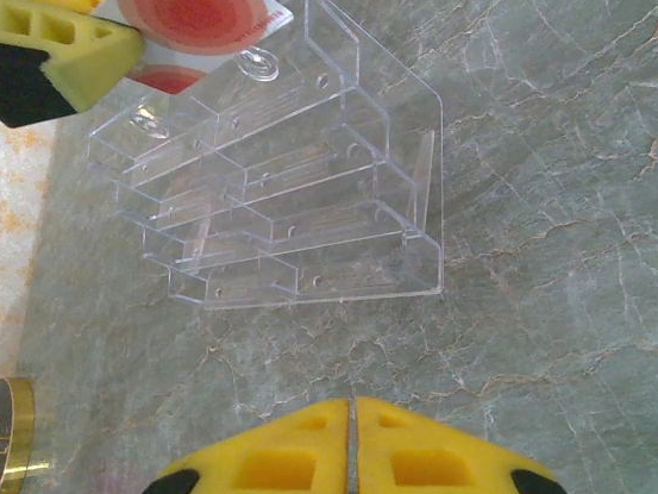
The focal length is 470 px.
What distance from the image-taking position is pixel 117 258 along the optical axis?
477mm

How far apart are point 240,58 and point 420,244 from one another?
121mm

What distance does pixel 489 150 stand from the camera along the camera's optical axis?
0.214m

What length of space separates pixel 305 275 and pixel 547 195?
14.5cm

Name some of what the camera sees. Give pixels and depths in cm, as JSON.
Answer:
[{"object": "rack", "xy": [288, 189], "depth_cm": 23.9}, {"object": "card", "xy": [199, 5], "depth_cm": 17.5}]

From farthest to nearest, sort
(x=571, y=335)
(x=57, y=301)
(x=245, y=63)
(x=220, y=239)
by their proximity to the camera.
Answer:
(x=57, y=301) → (x=220, y=239) → (x=245, y=63) → (x=571, y=335)

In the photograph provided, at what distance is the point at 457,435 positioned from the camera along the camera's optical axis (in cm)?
7.3

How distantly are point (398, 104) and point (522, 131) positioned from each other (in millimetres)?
77

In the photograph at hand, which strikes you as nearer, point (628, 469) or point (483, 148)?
point (628, 469)

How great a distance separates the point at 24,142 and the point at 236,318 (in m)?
0.646

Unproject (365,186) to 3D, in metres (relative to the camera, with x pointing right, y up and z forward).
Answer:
(0.020, 0.033, 0.251)

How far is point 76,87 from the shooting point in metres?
0.181

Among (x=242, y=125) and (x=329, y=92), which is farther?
(x=242, y=125)

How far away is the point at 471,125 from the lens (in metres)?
0.224

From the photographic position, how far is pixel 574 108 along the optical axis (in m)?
0.191

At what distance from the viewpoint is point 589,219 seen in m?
0.178

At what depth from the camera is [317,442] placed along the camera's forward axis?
0.072m

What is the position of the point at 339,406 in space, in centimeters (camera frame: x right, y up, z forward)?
(0.2, -2.9, 8.5)
